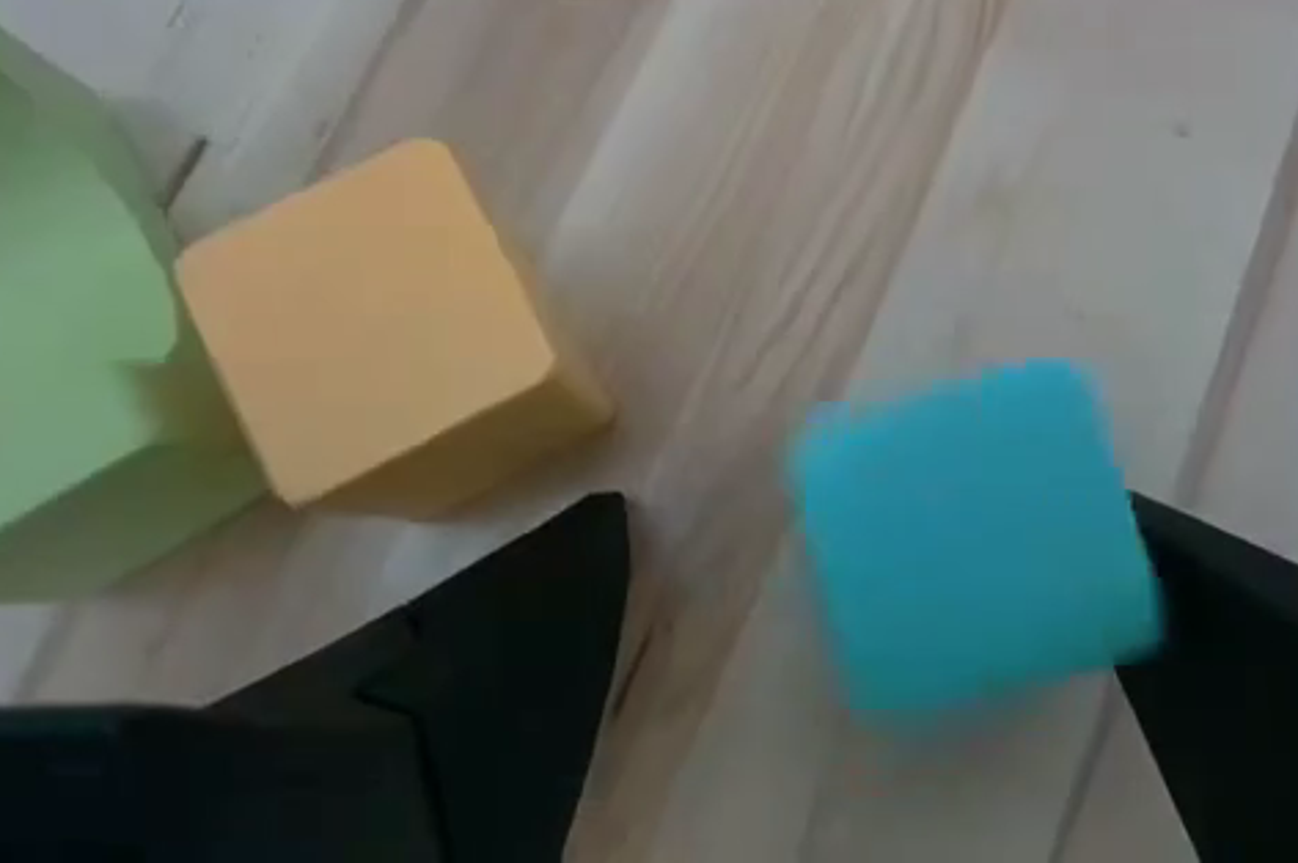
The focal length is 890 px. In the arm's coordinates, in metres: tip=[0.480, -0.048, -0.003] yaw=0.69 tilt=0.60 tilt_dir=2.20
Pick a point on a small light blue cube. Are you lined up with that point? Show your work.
Small light blue cube: pixel (972, 534)
Spot straight below the gripper: (852, 532)
Gap right in the image ≈ 0.007 m
Gap up in the image ≈ -0.002 m
Image right, in the arm's axes = (cos(yaw), sin(yaw)) = (cos(0.69), sin(0.69)) = (0.771, 0.637)
Image up, in the arm's axes = (-sin(yaw), cos(yaw)) = (-0.637, 0.771)
Move = gap right × image right + gap up × image up = 0.007 × (0.771, 0.637) + (-0.002) × (-0.637, 0.771) = (0.007, 0.003) m
Target = tip + move = (0.480, -0.048) + (0.007, 0.003) = (0.487, -0.045) m
Distance to move = √(0.007² + 0.003²) = 0.008 m
Lined up (within 0.02 m)? 0.008 < 0.02, so yes
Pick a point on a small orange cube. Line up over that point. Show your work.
Small orange cube: pixel (369, 322)
Spot straight below the gripper: (852, 532)
Gap right in the image ≈ -0.048 m
Gap up in the image ≈ 0.017 m
Image right, in the arm's axes = (cos(yaw), sin(yaw)) = (cos(0.69), sin(0.69)) = (0.771, 0.637)
Image up, in the arm's axes = (-sin(yaw), cos(yaw)) = (-0.637, 0.771)
Move = gap right × image right + gap up × image up = -0.048 × (0.771, 0.637) + 0.017 × (-0.637, 0.771) = (-0.048, -0.017) m
Target = tip + move = (0.480, -0.048) + (-0.048, -0.017) = (0.432, -0.065) m
Distance to move = √((-0.048)² + (-0.017)²) = 0.051 m
Lined up before the move (within 0.02 m)? 0.051 ≥ 0.02, so no
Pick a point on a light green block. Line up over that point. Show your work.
Light green block: pixel (6, 353)
Spot straight below the gripper: (852, 532)
Gap right in the image ≈ -0.096 m
Gap up in the image ≈ 0.020 m
Image right, in the arm's axes = (cos(yaw), sin(yaw)) = (cos(0.69), sin(0.69)) = (0.771, 0.637)
Image up, in the arm's axes = (-sin(yaw), cos(yaw)) = (-0.637, 0.771)
Move = gap right × image right + gap up × image up = -0.096 × (0.771, 0.637) + 0.020 × (-0.637, 0.771) = (-0.087, -0.046) m
Target = tip + move = (0.480, -0.048) + (-0.087, -0.046) = (0.393, -0.094) m
Distance to move = √((-0.087)² + (-0.046)²) = 0.098 m
Lined up before the move (within 0.02 m)? 0.098 ≥ 0.02, so no
